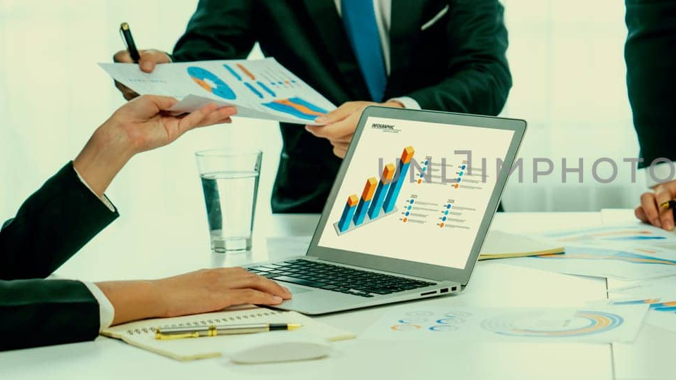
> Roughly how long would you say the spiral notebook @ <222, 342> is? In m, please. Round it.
0.2
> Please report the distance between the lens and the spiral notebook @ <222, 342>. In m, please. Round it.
1.3
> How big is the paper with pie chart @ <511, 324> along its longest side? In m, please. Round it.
0.3
